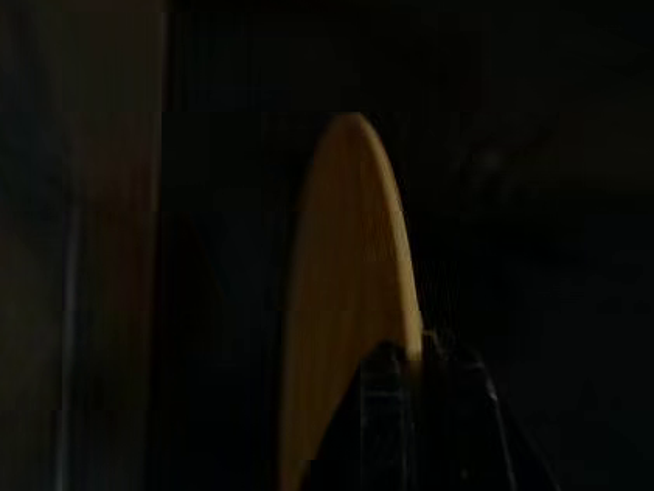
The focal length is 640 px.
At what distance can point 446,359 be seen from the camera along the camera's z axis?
9.5 centimetres

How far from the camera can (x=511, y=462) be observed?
75 millimetres

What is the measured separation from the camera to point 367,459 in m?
0.077

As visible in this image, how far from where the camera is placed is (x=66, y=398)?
454mm

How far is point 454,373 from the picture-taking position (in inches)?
3.55

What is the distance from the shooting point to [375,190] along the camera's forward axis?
0.471 ft

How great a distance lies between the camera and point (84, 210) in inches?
19.55

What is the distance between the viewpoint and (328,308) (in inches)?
7.97

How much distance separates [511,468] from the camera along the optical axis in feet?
0.244
